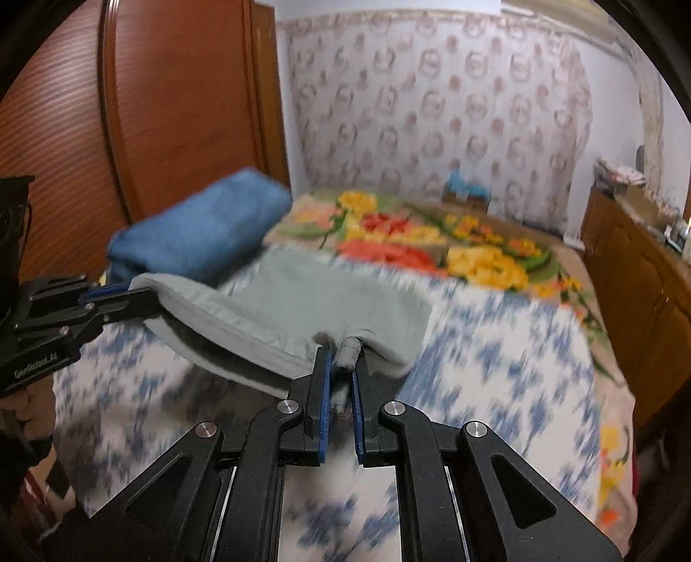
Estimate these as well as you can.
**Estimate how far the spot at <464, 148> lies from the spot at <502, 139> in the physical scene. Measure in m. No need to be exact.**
0.30

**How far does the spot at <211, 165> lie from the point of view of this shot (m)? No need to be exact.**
0.92

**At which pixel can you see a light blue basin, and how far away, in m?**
Not in the image

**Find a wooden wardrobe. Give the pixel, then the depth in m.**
<173, 108>, 0.66 m

